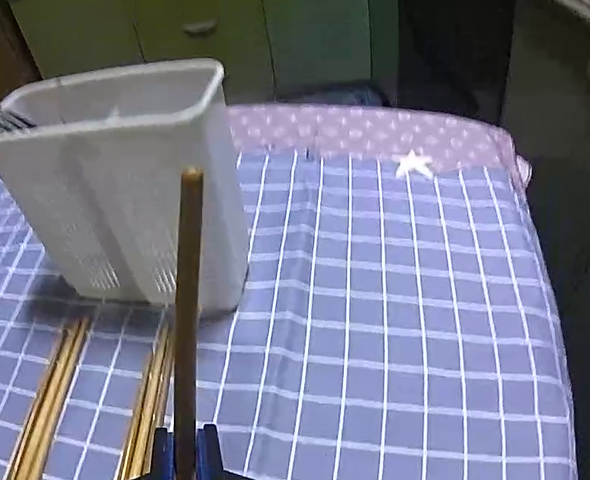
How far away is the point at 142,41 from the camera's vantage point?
5.245ft

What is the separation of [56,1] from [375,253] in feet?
5.286

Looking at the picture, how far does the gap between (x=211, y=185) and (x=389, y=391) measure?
0.532ft

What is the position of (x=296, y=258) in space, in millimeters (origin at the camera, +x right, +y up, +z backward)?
(1, -14, -355)

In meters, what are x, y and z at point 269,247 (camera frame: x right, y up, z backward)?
(-0.020, -0.006, -0.364)

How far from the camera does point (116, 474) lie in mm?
240

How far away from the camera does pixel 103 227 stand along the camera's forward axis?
270 millimetres

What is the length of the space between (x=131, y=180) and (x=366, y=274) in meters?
0.183

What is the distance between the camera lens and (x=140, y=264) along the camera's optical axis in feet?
0.967

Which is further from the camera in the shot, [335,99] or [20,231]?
[335,99]

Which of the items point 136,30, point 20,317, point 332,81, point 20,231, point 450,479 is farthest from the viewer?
point 332,81

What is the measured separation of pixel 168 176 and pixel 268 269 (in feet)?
0.442

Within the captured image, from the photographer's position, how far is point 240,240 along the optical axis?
311 mm

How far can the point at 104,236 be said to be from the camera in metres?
0.277

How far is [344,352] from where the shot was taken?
0.982ft

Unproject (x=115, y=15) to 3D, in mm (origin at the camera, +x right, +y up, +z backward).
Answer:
(-586, 848, -1495)

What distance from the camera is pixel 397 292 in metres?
0.333

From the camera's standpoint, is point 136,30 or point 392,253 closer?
point 392,253

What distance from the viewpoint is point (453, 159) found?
1.453 ft

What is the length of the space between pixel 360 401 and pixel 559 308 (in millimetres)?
812

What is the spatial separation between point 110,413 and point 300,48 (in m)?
1.727

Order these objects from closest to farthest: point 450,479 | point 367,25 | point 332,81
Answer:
point 450,479, point 367,25, point 332,81
